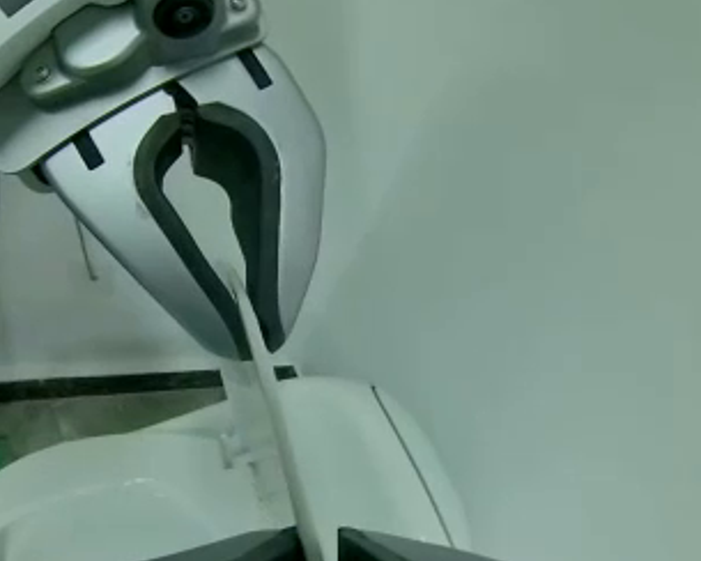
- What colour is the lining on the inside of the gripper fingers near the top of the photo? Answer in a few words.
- Dark grey or black
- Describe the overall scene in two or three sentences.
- A robot gripper with two curved fingers comes in from the upper left, close to the thin edge of a pale panel. Below it is what looks like a white toilet, and the tips of another gripper show at the bottom edge. A plain, pale greenish wall fills the right side.
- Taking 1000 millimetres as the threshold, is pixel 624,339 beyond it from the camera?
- no
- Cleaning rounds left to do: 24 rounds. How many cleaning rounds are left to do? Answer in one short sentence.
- There are 24 rounds left to do.
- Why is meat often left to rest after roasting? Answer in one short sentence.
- Resting helps the meat keep its juices when it is cut.
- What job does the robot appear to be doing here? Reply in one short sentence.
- It seems to be raising or lowering a toilet seat or lid.
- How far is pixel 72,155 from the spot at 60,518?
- about 456 millimetres
